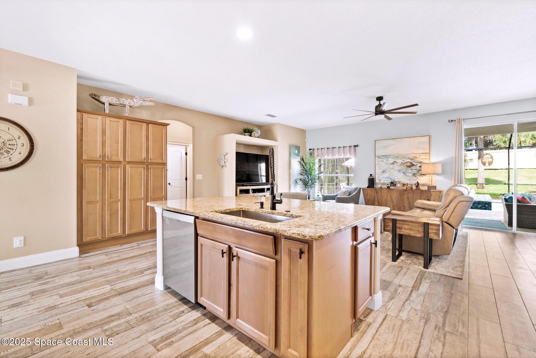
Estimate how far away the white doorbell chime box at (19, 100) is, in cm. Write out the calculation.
Edge pixels: (8, 98), (28, 101)
Physical size ≈ 27.6 cm
Apparent size = √((28 − 8)² + (101 − 98)²) = 20 px
Focal length ≈ 220 px
Distance from the camera = focal length × physical size ÷ apparent size = 220 × 27.6 ÷ 20 = 303.6 cm
